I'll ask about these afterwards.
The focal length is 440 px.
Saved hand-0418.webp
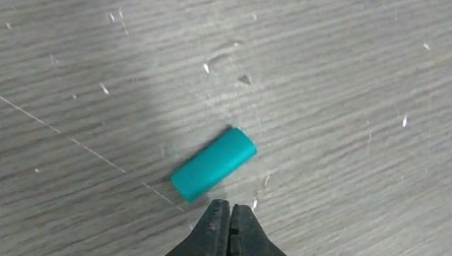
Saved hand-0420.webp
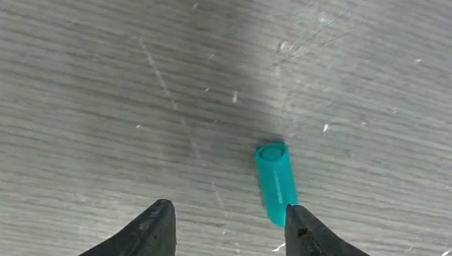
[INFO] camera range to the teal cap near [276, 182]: 0.158 m
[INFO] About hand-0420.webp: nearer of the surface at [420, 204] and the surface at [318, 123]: The surface at [318, 123]
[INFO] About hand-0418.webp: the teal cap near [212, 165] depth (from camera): 0.153 m
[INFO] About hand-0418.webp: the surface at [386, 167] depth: 0.193 m
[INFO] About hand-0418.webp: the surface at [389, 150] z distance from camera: 0.191 m
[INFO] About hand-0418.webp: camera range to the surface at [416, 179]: 0.201 m
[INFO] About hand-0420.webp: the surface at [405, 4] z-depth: 0.135 m
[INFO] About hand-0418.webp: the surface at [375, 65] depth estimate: 0.180 m
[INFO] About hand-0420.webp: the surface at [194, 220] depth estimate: 0.168 m
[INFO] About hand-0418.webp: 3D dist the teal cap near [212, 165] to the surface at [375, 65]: 0.080 m
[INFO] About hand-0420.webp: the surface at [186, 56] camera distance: 0.136 m
